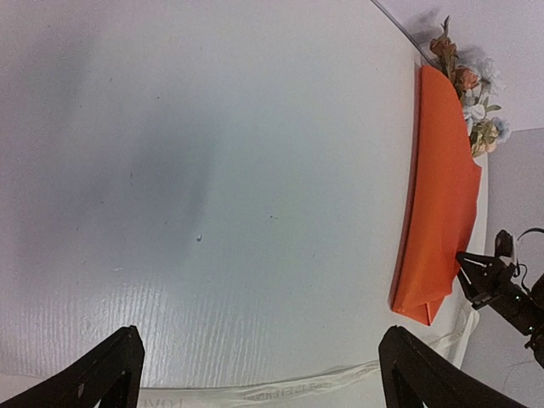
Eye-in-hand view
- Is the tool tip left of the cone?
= yep
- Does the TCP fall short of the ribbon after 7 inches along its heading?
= nope
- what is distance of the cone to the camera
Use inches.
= 13.4
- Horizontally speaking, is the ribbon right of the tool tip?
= yep
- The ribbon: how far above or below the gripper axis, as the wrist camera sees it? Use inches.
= down 7.3
